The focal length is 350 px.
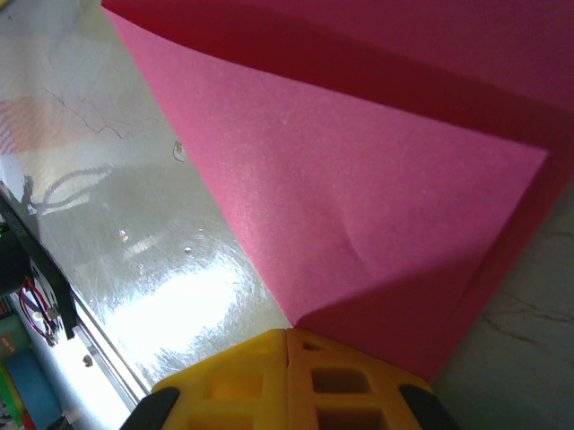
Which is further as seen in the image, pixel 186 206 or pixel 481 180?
pixel 186 206

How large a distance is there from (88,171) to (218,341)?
3.82 inches

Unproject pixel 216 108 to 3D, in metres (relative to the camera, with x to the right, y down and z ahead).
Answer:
(-0.015, -0.024, 0.077)

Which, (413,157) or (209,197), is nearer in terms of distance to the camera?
(413,157)

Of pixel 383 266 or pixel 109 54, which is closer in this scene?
pixel 383 266

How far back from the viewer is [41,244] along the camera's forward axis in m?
0.293

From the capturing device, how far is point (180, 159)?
102mm

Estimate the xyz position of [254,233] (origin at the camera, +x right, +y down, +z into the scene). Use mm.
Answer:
(-7, 4, 86)

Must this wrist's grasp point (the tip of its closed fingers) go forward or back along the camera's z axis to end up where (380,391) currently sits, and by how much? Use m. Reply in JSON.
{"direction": "back", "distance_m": 0.032}

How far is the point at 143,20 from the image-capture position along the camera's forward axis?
0.269ft

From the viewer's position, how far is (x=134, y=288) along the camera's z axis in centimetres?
16.8

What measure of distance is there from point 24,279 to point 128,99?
295mm

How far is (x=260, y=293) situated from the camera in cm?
9.7

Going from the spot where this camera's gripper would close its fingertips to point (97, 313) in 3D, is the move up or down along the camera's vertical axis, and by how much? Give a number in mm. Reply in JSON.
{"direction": "down", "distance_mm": 31}

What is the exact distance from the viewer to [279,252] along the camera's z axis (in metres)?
0.081

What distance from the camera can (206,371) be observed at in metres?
0.070

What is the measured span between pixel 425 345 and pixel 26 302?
15.98 inches

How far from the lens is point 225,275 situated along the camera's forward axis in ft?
0.349

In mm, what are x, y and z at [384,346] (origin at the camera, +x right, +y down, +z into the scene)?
(20, 25, 69)

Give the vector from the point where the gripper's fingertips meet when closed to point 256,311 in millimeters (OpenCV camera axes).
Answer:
(-9, -8, 8)

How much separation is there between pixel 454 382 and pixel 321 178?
1.76 inches

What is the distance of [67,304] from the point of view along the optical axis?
28.5 centimetres

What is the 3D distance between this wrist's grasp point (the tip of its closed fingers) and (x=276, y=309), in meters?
0.011

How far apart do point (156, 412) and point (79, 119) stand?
0.426ft

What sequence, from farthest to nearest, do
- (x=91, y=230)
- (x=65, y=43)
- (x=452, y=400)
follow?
1. (x=91, y=230)
2. (x=65, y=43)
3. (x=452, y=400)

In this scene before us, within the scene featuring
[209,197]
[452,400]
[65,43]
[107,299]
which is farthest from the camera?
[107,299]
